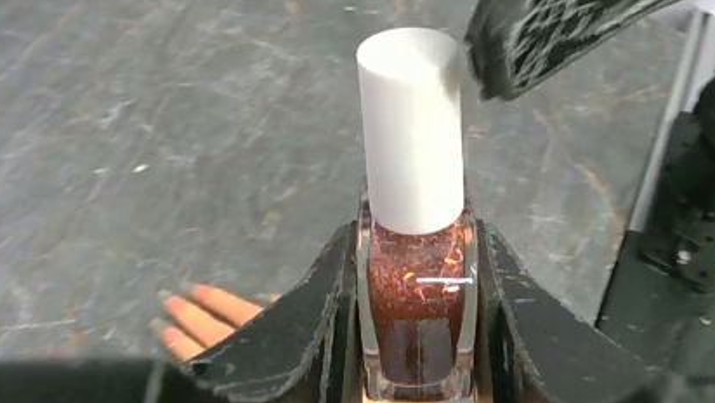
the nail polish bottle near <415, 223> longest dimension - 0.062 m
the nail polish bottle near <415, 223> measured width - 0.019 m
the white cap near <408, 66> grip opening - 0.015 m
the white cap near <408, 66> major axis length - 0.032 m
